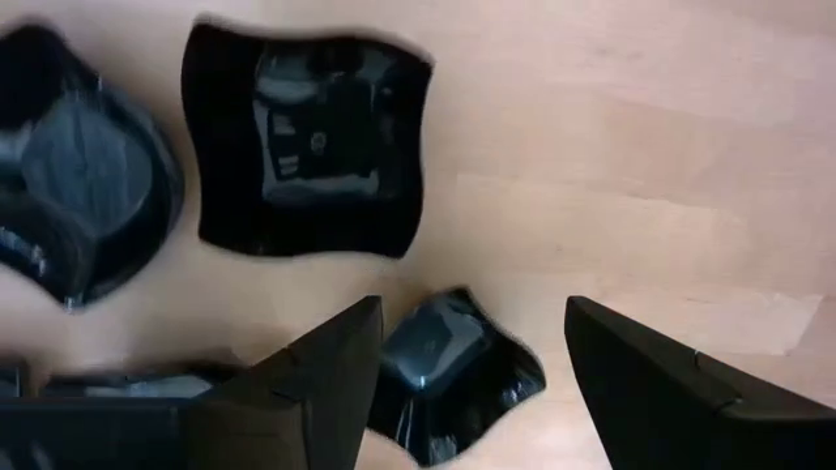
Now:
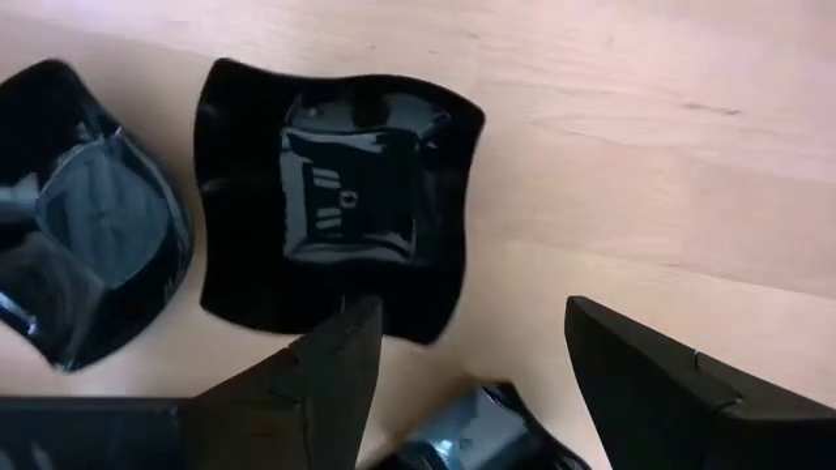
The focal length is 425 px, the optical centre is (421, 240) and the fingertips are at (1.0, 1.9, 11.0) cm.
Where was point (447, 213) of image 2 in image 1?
[405, 151]
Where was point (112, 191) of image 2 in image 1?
[96, 144]
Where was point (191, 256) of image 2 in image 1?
[183, 195]
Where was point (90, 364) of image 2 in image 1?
[95, 302]
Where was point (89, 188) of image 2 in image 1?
[73, 142]
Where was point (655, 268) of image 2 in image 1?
[576, 190]
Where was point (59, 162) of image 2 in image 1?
[42, 117]
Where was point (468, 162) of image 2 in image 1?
[421, 106]
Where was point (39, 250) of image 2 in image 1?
[30, 199]
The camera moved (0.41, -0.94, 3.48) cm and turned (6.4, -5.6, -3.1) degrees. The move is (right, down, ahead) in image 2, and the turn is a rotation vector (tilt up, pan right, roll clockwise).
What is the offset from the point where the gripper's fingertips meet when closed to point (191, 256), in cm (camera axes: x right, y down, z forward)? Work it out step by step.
Same point in image 1: (183, 195)
Lens distortion: small
With the camera's turn undone = (183, 195) rotated by (-6.4, 5.6, 3.1) degrees = (238, 233)
Parallax in x = 238 - 191 = 47 px
Pixels from centre = 238 - 421 = -183 px
Depth = (focal length × move right - pixels from centre × move ahead) / parallax = (425 × 0.41 - (-183) × 3.48) / 47 = (174.25 - (-636.84)) / 47 = 811.09 / 47 = 17.3 cm
Right of the camera = (x - centre x) × depth / focal length = (191 - 421) × 17.3 / 425 = -9.4 cm
Down from the camera = (y - centre y) × depth / focal length = (256 - 240) × 17.3 / 425 = 0.7 cm
From the fingertips = (right, down, depth) - fingertips = (-9.4, 0.7, 17.3) - (1.0, 1.9, 11.0) = (-10.4, -1.2, 6.3) cm
Would closing now pinch that exact spot? no
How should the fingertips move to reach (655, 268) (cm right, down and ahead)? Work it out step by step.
Same point in image 1: (576, 190)
Lens distortion: small
With the camera's turn undone = (576, 190) rotated by (-6.4, 5.6, 3.1) degrees = (625, 247)
Parallax in x = 625 - 655 = -30 px
Pixels from centre = 625 - 421 = 204 px
Depth = (focal length × move right - pixels from centre × move ahead) / parallax = (425 × 0.41 - 204 × 3.48) / (-30) = (174.25 - 709.92) / (-30) = -535.67 / (-30) = 17.9 cm
Right of the camera = (x - centre x) × depth / focal length = (655 - 421) × 17.9 / 425 = 9.9 cm
Down from the camera = (y - centre y) × depth / focal length = (268 - 240) × 17.9 / 425 = 1.2 cm
From the fingertips = (right, down, depth) - fingertips = (9.9, 1.2, 17.9) - (1.0, 1.9, 11.0) = (8.9, -0.7, 6.9) cm
Would closing now pinch that exact spot? no
